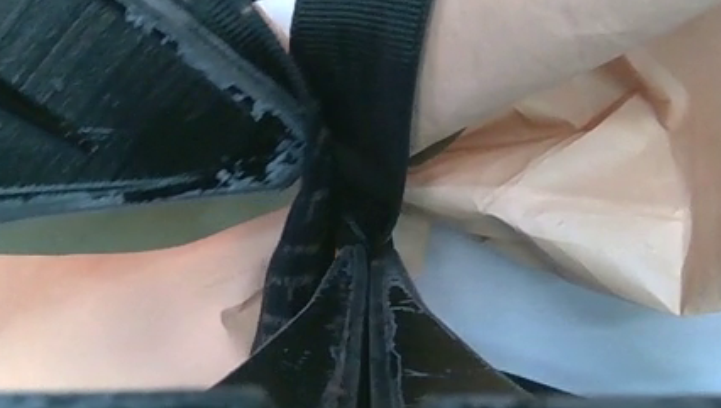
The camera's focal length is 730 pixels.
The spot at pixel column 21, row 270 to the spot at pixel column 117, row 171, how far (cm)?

Close to 14.4 centimeters.

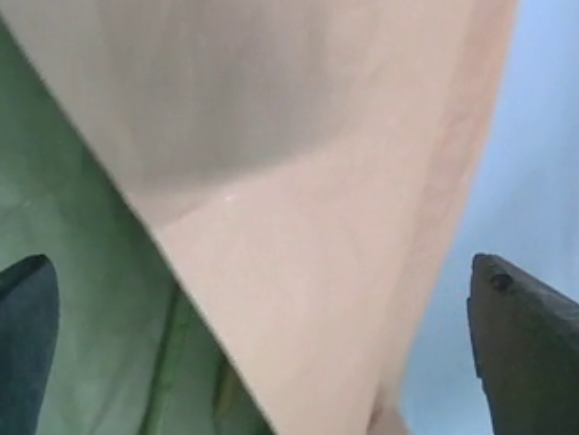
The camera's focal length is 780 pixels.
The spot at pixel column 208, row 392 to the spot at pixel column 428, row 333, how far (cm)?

Close to 15.7 centimeters.

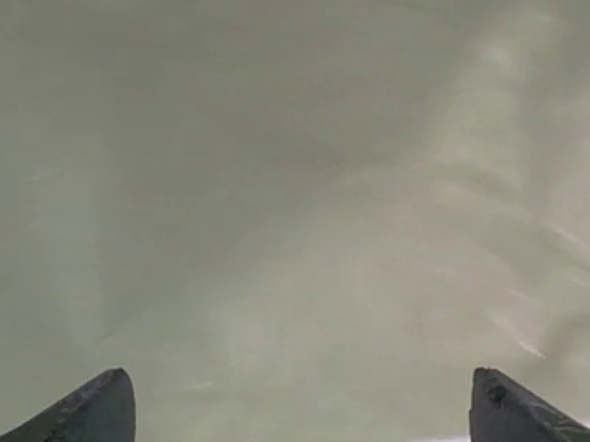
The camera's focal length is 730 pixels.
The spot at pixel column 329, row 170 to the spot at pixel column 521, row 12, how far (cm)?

Close to 10.0 centimeters.

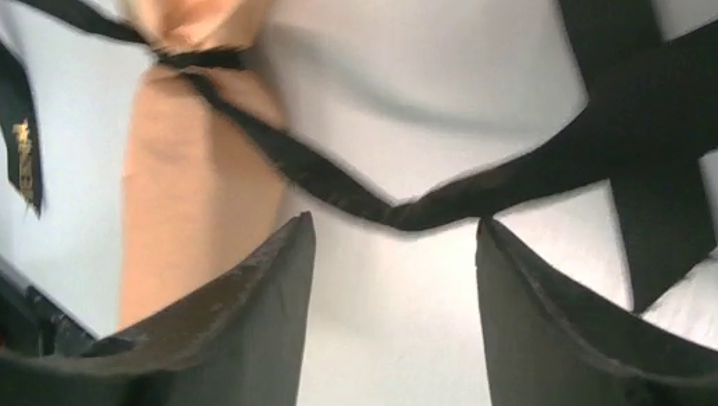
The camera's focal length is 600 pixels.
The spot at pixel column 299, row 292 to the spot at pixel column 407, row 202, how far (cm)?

Close to 8.6 centimeters.

